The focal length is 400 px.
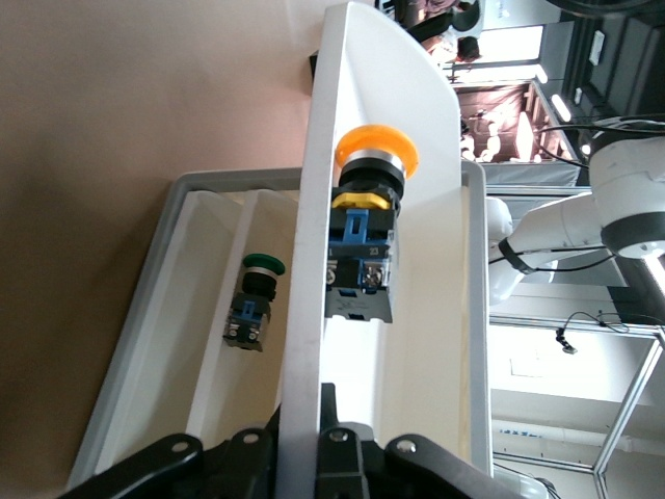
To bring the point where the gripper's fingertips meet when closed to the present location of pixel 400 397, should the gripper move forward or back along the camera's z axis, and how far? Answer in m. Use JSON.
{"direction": "forward", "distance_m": 0.118}

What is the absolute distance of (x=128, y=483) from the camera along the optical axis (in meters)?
0.096

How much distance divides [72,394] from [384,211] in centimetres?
27.3

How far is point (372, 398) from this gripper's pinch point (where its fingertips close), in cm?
11.8

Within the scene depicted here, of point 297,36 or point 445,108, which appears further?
point 297,36

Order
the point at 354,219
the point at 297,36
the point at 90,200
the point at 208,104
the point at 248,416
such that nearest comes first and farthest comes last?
the point at 354,219
the point at 90,200
the point at 248,416
the point at 208,104
the point at 297,36

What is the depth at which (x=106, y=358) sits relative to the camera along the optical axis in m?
0.322

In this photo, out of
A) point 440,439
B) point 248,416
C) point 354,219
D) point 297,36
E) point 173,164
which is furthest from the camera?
point 297,36

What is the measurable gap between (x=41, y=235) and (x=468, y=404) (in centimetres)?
29.8

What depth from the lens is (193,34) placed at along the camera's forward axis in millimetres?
409

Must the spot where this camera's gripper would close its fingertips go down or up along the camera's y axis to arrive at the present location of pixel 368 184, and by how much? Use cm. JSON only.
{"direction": "up", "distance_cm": 9.4}

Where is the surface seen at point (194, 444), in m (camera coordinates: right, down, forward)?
(-0.039, 0.053, 0.112)

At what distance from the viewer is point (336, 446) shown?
4.41 inches

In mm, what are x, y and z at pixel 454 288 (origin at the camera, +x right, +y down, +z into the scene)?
(87, 25, 296)

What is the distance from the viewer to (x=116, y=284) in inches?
12.95

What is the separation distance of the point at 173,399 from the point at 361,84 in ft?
0.969

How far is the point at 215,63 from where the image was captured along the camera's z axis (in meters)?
0.448

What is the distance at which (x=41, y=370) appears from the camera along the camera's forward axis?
0.885ft

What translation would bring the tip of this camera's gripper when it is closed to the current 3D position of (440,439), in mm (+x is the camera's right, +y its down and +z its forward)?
(77, 56, 92)

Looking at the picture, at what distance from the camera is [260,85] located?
555 mm

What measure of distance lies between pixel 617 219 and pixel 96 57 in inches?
24.81

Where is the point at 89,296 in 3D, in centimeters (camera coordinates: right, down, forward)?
(-18.7, 3.3, 30.4)

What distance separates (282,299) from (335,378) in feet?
0.498

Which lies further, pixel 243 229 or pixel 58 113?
pixel 243 229

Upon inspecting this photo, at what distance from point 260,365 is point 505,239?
584mm

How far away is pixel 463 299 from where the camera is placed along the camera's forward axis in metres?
0.284

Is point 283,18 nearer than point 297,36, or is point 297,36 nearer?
point 283,18
